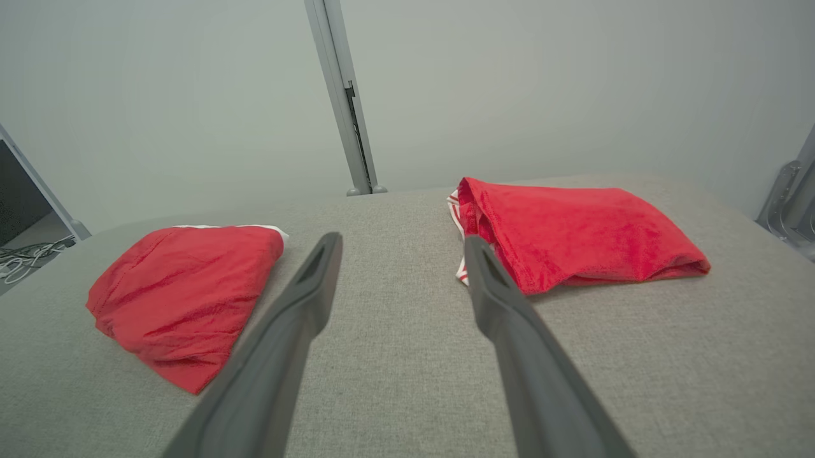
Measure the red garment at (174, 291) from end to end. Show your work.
True size ~ 14.9 cm
Edges: (140, 359), (208, 227)
Size in pixels = sqrt((208 - 140)**2 + (359 - 227)**2) = 148 px
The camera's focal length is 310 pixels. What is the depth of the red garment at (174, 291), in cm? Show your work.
Depth = focal length * true size / size in pixels = 310 * 14.9 / 148 = 31.2 cm
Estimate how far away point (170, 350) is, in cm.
25.1
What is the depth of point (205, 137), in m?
0.80
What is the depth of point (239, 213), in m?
0.55
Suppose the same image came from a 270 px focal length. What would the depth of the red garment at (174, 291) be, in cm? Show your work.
Depth = focal length * true size / size in pixels = 270 * 14.9 / 148 = 27.2 cm
